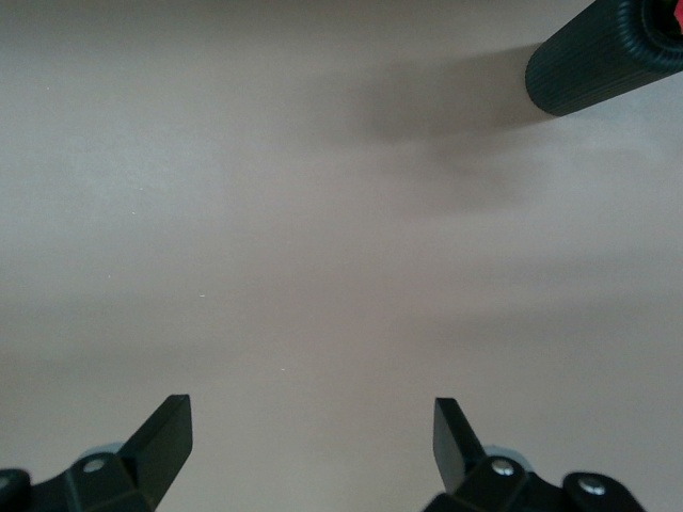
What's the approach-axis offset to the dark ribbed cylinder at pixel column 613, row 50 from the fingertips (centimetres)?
That'd be 22.6 centimetres.
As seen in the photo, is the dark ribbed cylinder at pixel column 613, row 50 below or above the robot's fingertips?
In the photo, the dark ribbed cylinder at pixel column 613, row 50 is above the robot's fingertips.
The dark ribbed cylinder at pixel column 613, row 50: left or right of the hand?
right
